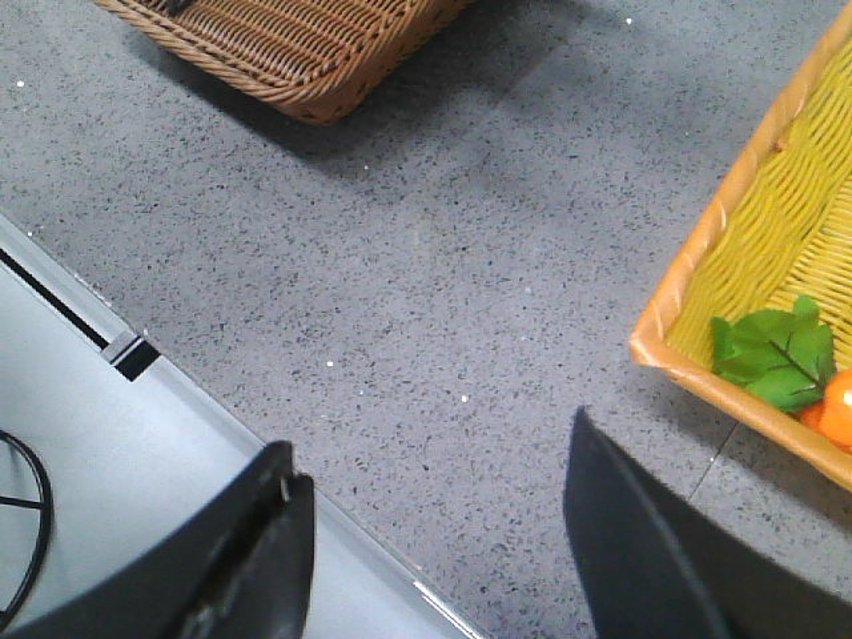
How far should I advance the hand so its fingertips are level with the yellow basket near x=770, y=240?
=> approximately 8.5 inches
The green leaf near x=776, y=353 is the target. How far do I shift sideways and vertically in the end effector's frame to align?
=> right by 5.7 inches, down by 1.8 inches
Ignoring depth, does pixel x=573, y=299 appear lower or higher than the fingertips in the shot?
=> higher
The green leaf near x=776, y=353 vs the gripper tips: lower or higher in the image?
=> higher
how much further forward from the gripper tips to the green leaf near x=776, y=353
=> approximately 6.1 inches
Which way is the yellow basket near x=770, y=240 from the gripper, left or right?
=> right
